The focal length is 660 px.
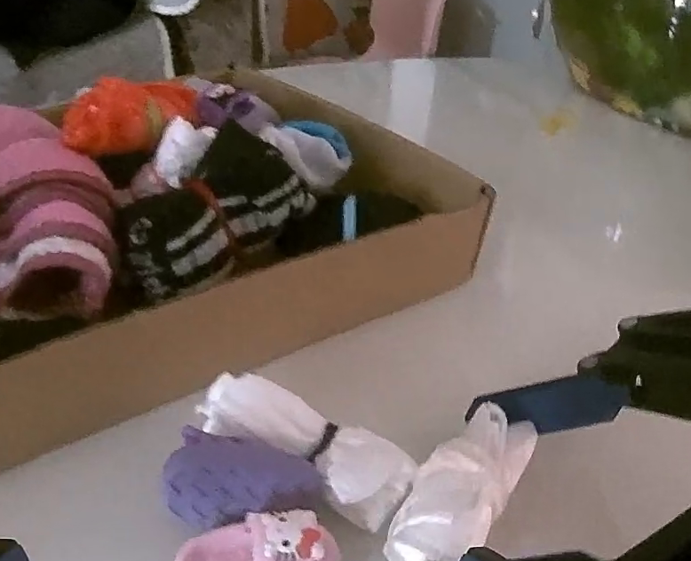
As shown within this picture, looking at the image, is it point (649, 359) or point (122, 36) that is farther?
point (122, 36)

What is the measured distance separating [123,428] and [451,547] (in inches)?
4.72

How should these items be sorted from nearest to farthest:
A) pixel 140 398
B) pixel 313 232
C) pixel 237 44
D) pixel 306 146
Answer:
pixel 140 398
pixel 313 232
pixel 306 146
pixel 237 44

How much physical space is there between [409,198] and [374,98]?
24.8 centimetres

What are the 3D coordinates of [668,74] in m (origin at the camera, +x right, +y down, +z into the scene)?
(0.328, -0.219, 0.597)

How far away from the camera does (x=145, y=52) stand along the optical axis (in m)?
1.083

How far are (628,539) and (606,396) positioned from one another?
0.051 metres

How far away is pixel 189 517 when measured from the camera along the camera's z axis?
178 millimetres

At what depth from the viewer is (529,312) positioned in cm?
30.6

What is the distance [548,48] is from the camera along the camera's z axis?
1288 millimetres

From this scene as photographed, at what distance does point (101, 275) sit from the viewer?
229 millimetres

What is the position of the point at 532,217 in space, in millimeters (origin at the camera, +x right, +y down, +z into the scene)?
(114, -41, 394)

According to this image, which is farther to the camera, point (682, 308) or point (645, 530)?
point (682, 308)

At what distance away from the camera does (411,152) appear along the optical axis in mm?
328

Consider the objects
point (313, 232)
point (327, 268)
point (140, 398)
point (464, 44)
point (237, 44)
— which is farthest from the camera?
point (464, 44)

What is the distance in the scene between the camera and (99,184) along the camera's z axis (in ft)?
0.842

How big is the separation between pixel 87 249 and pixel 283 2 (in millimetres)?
1357

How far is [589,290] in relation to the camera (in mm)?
331

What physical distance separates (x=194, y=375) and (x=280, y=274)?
0.047m

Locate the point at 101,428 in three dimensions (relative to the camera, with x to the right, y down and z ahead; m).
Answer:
(-0.084, 0.050, 0.214)

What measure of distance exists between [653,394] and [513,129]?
1.240ft

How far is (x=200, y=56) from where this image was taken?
118.3 centimetres

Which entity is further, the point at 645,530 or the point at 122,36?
the point at 122,36
